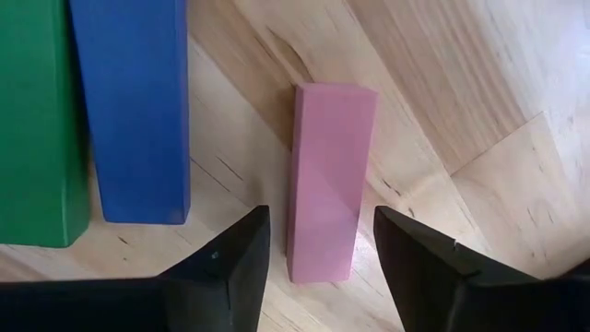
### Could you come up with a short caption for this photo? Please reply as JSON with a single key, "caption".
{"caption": "A pink block between two black gripper fingers, with green and blue blocks nearby"}

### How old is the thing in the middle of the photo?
Can't tell from a photo.

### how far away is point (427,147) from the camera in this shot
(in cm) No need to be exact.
About 12 centimetres.

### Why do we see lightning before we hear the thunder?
Light travels much faster than sound, so the flash reaches us first.

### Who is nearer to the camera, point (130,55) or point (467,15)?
Point (130,55).

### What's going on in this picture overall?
Two black gripper fingers are open on either side of a pink block lying on a pale wooden surface. A green block and a blue block sit side by side at the upper left, partly out of view.

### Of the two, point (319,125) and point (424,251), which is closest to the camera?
Point (424,251).

